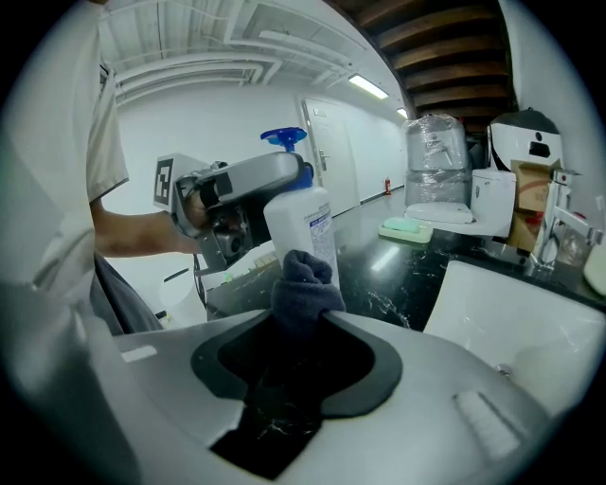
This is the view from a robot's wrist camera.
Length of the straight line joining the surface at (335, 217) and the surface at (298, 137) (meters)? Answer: around 2.435 m
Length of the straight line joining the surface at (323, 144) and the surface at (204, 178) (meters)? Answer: around 2.469 m
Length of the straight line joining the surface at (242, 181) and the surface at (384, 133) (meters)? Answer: around 4.509 m
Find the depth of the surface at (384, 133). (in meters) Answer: around 2.949 m
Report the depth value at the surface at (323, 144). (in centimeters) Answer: around 206.7 cm
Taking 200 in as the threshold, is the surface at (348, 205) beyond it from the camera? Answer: nope
